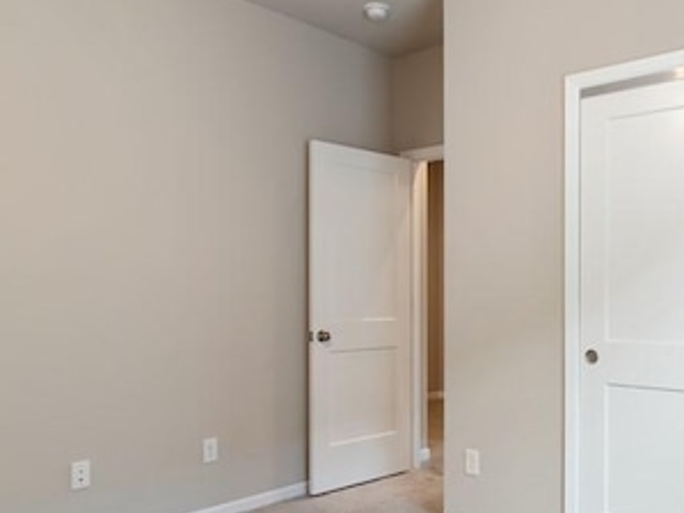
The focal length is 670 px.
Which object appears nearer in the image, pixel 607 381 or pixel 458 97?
pixel 607 381

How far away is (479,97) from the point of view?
320cm

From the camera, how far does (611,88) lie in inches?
106

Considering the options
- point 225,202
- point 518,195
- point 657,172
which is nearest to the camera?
point 657,172

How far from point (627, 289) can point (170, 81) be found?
244 centimetres

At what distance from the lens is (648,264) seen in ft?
8.19

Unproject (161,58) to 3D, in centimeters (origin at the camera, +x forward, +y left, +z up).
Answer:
(362, 84, 95)

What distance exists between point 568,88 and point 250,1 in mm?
1933

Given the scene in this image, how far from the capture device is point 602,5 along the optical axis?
273 centimetres

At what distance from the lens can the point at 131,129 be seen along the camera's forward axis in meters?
3.49

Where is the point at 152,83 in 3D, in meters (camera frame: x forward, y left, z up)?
(3.57, 0.87, 0.82)

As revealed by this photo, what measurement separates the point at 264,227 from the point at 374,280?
0.77 metres

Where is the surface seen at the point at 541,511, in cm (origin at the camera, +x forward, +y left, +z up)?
(279, -88, -113)

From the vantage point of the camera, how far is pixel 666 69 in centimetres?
247

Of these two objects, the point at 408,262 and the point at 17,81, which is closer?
the point at 17,81

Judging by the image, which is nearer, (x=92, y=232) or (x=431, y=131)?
(x=92, y=232)

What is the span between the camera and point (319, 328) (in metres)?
3.99

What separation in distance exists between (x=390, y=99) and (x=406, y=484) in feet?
8.31

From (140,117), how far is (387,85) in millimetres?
1771

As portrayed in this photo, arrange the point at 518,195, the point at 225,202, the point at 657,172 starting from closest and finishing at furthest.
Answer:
the point at 657,172 → the point at 518,195 → the point at 225,202

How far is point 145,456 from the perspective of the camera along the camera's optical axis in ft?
11.2

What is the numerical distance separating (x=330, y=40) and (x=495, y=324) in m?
2.21

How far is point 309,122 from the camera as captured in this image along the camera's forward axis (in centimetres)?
420
